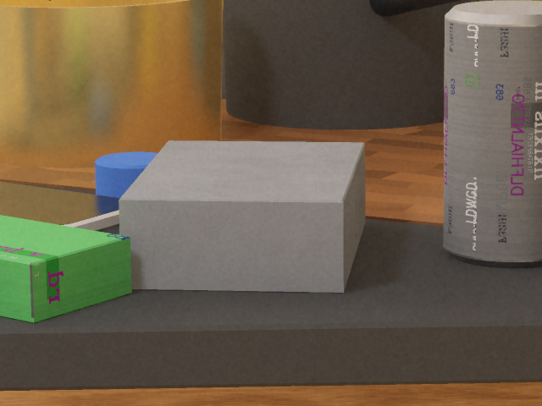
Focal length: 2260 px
[request] Which would the camera see as farther away: the box at [246, 216] or pixel [58, 159]?
A) pixel [58, 159] B) the box at [246, 216]
[reply] A
[request] Where along the depth axis is pixel [69, 200], counting from the camera?
A) 0.7ft B) 2.2ft C) 4.0ft D) 1.3ft
[reply] C
[request] Which lies at a shorter distance from the camera: pixel [237, 297] or pixel [434, 184]?
A) pixel [434, 184] B) pixel [237, 297]
[reply] B
